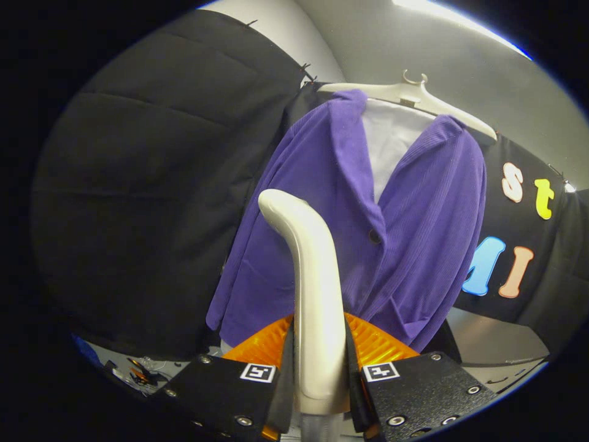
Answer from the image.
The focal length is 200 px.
Please verify whether the lens is less than 0.34m from the purple jacket near (350, 233). (yes/no)
Yes
I want to know how far the spot at pixel (226, 342) is from the camera.
0.319m
Depth check: which is nearer the camera, the spot at pixel (443, 213) or the garment steamer near (310, 276)?
The garment steamer near (310, 276)
If you stretched a string from the garment steamer near (310, 276) straight to the spot at pixel (226, 342), how long would it be?
0.347m
Does the spot at pixel (442, 196) appear deeper in the image than the spot at pixel (227, 231)? (yes/no)
No
What's the depth of the spot at pixel (178, 148) in this frame?
0.608m
Q: distance between the purple jacket near (350, 233) and the spot at pixel (443, 213)?
0.139m
